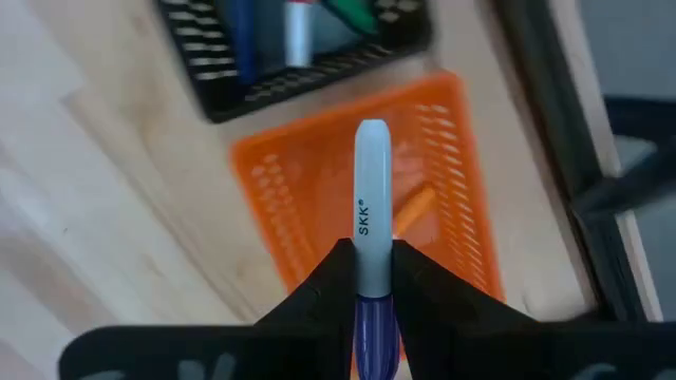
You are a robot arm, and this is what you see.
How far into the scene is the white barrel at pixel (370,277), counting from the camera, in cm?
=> 9.5 cm
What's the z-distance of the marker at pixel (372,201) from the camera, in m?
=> 0.095 m
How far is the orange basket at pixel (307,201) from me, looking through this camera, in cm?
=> 22.7 cm
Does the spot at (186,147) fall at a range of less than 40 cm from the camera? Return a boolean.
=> true
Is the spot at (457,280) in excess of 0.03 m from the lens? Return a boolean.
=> true
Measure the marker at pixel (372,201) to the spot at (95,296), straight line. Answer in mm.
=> 244 mm
